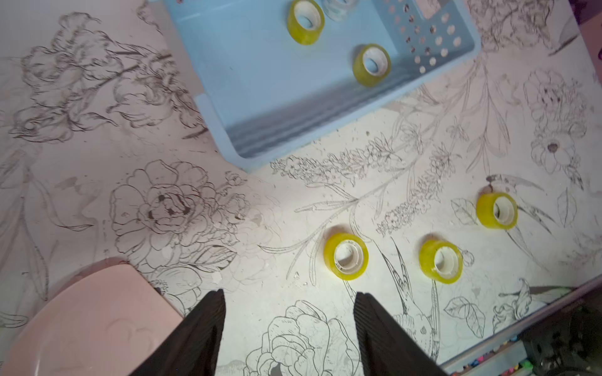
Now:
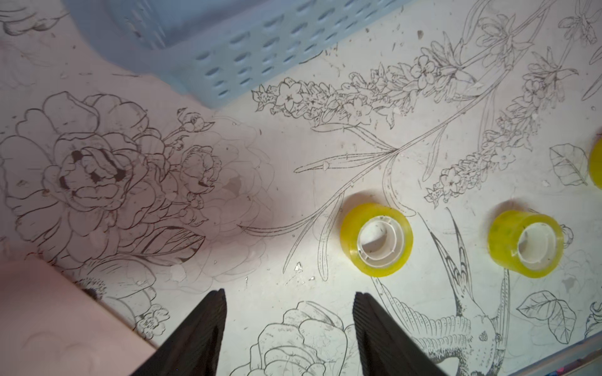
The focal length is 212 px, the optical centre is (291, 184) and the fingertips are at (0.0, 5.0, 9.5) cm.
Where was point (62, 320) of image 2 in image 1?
[137, 309]
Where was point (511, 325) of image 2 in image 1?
[441, 322]
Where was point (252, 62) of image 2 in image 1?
[276, 151]
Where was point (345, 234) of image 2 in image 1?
[327, 253]
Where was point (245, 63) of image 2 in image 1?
[272, 152]
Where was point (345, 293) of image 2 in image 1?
[327, 294]
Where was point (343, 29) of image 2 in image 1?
[324, 130]
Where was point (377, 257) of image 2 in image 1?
[347, 267]
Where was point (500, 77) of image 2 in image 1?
[416, 158]
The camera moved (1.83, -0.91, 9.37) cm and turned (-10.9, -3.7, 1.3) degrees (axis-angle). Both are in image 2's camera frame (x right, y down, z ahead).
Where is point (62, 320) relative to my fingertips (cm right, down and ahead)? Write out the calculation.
In image 1: (137, 309)
Lens distortion: small
Corrected for the turn = (137, 309) rotated by (10.9, 3.7, -1.3) degrees = (171, 259)
Shift in x = 171 - 62 = 109 px
Pixels from centre = 171 - 291 = -120 px
Depth = (focal length · move right - pixels from centre · move ahead) / shift = (212 · 1.83 - (-120) · 9.37) / 109 = (387.96 - (-1124.4)) / 109 = 1512.36 / 109 = 13.9 cm
Right of the camera ≈ -15.1 cm
Down from the camera ≈ 8.4 cm
From the fingertips = (right, down, depth) - fingertips = (-15.1, 8.4, 13.9) - (0.0, 5.0, 9.5) = (-15.1, 3.4, 4.4) cm
Between the fingers? no
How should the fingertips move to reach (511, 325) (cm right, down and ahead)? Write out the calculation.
In image 1: (441, 322)
Lens distortion: small
Corrected for the turn = (441, 322) rotated by (10.9, 3.7, -1.3) degrees = (449, 272)
Shift in x = 449 - 511 = -62 px
Pixels from centre = 449 - 291 = 158 px
Depth = (focal length · move right - pixels from centre · move ahead) / shift = (212 · 1.83 - 158 · 9.37) / (-62) = (387.96 - 1480.46) / (-62) = -1092.5 / (-62) = 17.6 cm
Right of the camera ≈ 18.4 cm
Down from the camera ≈ 11.0 cm
From the fingertips = (right, down, depth) - fingertips = (18.4, 11.0, 17.6) - (0.0, 5.0, 9.5) = (18.4, 6.0, 8.1) cm
Between the fingers? no
